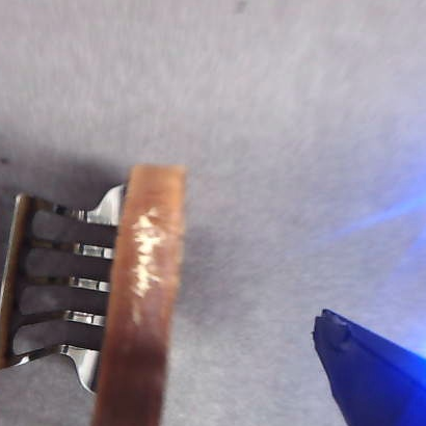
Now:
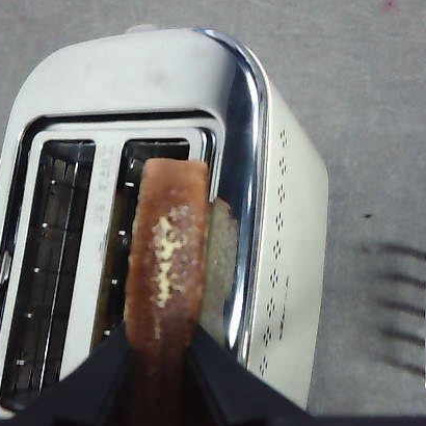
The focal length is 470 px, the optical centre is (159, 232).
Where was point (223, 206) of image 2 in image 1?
out of view
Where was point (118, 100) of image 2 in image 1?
out of view
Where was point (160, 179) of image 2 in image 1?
moved
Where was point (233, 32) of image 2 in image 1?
out of view
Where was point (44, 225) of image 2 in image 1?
out of view
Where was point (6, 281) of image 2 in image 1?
out of view
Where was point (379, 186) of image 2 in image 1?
[19, 125]
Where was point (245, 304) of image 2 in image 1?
out of view
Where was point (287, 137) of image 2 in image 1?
out of view
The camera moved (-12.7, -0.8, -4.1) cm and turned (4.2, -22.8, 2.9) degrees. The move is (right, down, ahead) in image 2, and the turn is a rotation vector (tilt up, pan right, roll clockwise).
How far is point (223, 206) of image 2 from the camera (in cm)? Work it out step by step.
Match in image 1: out of view, so can't triangulate
Depth ≈ 17.4 cm
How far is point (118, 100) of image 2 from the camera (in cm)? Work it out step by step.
Match in image 1: out of view, so can't triangulate
Depth ≈ 23.3 cm
